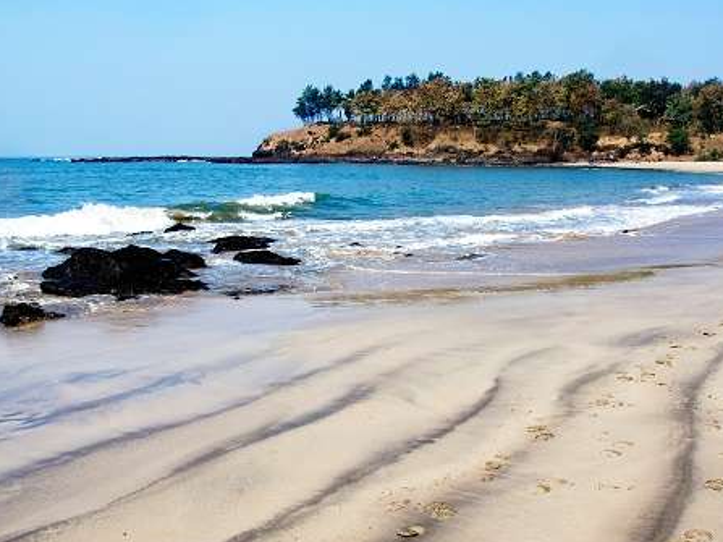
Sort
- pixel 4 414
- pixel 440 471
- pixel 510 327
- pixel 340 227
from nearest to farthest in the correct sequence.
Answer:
pixel 440 471 < pixel 4 414 < pixel 510 327 < pixel 340 227

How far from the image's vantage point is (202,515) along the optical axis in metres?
4.00

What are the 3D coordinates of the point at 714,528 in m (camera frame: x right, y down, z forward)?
(1.59, 1.16, 3.63)

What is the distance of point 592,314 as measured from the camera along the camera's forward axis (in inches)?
367

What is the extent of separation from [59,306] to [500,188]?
4710 cm

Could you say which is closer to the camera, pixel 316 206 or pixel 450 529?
pixel 450 529

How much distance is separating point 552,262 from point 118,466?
12.1 m

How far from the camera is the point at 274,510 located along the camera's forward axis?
13.2 feet

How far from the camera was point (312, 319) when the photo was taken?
381 inches

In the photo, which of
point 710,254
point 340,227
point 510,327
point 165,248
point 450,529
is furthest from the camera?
point 340,227

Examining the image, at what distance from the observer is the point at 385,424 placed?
17.6 feet

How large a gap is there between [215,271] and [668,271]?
8121 millimetres

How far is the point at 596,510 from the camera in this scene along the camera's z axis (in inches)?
152

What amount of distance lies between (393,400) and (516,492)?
188 cm

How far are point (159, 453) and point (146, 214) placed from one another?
27097 millimetres

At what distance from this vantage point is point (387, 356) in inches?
288

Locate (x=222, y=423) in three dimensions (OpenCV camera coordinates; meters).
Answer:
(-0.92, 1.01, 5.53)

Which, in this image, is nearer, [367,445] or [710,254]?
[367,445]

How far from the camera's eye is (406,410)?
5.69 meters

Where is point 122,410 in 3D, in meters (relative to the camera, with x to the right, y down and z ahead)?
(-1.71, 1.00, 5.98)

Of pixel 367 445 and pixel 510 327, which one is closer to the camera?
pixel 367 445

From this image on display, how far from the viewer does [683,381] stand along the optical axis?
246 inches

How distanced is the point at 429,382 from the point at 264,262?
1019 cm
